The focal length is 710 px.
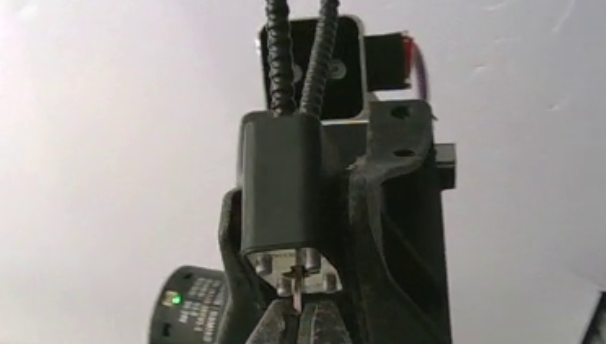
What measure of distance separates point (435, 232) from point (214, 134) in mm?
535

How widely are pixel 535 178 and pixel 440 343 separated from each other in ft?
1.81

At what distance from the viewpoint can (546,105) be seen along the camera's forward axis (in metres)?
0.68

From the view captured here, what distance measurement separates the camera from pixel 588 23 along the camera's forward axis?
2.167 feet

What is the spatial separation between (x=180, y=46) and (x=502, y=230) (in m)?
0.38

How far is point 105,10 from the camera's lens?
28.83 inches

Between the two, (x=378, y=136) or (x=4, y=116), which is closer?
(x=378, y=136)

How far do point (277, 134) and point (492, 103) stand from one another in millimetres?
580

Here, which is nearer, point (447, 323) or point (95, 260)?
point (447, 323)

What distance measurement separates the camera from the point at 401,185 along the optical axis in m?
0.23

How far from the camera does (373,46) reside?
0.954 ft

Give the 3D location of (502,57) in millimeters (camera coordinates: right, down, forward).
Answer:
(193, -109, 682)

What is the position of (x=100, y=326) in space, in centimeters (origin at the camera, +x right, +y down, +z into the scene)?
(-23.5, 18.1, 82.3)

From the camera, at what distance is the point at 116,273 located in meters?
0.80

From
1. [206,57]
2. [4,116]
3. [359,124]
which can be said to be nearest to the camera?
[359,124]

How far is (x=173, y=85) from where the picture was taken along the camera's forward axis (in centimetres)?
74.0

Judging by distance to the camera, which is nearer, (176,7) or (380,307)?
(380,307)

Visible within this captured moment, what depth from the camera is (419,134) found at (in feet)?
0.78

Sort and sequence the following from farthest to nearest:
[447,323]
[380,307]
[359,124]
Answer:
[359,124] → [447,323] → [380,307]

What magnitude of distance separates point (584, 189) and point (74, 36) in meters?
0.54

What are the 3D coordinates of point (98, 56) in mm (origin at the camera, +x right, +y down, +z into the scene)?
(-208, -117, 746)

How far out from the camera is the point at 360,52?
11.22 inches

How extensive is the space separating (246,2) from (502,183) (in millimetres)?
311
